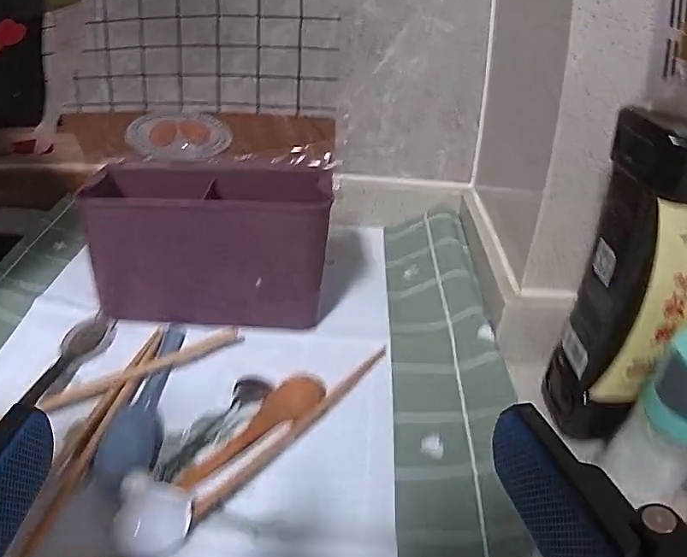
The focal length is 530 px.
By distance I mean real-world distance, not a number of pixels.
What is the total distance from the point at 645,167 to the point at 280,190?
0.924 feet

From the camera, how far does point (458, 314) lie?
418mm

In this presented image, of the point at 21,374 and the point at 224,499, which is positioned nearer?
the point at 224,499

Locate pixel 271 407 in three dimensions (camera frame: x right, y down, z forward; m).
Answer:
(-0.046, 0.084, 0.334)

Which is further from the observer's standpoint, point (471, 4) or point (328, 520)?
point (471, 4)

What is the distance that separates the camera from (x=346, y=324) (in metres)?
0.424

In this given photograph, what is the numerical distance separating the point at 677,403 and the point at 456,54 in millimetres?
381

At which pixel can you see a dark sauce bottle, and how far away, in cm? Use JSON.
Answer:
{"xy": [654, 265], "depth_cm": 25.5}

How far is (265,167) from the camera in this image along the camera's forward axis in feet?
1.389

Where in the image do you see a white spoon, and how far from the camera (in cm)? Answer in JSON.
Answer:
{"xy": [149, 521], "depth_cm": 23.6}

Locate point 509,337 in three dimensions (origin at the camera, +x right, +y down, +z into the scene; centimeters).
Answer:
(12.7, 4.5, 38.5)

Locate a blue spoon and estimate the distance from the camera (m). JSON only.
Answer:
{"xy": [132, 436], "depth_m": 0.289}

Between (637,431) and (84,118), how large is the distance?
58.6 cm

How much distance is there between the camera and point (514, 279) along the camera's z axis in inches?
15.51

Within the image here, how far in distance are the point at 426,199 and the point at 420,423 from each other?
278 mm

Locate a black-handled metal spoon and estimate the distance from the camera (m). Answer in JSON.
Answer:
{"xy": [80, 346], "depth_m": 0.366}

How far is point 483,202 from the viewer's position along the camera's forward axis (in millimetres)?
508

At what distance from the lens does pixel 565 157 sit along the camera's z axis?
327mm

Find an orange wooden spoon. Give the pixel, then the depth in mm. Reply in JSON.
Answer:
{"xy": [269, 419], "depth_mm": 325}

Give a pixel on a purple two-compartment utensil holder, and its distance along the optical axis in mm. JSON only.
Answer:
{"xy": [210, 248], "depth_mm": 369}

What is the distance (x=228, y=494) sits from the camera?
27.8cm

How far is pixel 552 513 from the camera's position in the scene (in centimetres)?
8.4
